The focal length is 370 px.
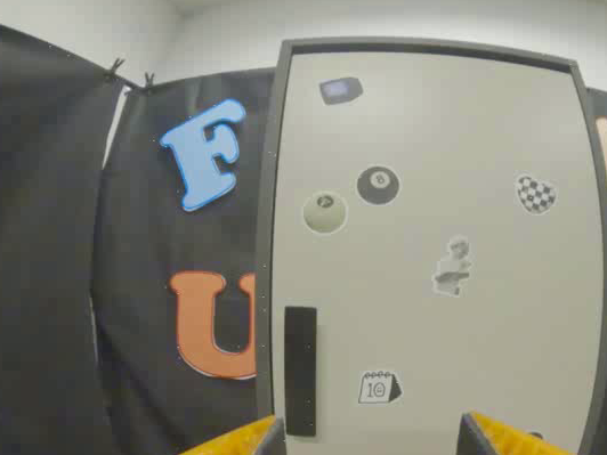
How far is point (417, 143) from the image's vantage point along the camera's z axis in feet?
1.13

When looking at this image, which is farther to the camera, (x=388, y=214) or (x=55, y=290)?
(x=55, y=290)

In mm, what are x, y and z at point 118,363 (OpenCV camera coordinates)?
(-635, 478, 1022)

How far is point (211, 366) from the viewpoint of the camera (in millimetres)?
965

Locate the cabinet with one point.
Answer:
(273,201)

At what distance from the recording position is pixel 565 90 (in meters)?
0.31

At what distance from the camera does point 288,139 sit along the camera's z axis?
376 mm

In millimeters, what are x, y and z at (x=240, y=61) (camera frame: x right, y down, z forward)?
(-280, -780, 1333)

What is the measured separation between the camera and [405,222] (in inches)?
13.25

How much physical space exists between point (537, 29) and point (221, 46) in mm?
1331

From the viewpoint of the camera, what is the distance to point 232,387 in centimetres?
93.7

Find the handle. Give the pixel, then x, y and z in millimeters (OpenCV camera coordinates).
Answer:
(300, 370), at (-6, 157, 332)

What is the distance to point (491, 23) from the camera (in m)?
1.13

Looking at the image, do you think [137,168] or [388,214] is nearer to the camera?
[388,214]

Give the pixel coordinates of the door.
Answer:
[435, 315]

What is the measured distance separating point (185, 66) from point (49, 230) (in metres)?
0.95

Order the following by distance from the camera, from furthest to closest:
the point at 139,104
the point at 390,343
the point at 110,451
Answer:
the point at 139,104, the point at 110,451, the point at 390,343

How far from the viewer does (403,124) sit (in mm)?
349

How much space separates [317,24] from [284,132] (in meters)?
1.28

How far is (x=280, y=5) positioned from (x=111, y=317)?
5.337ft
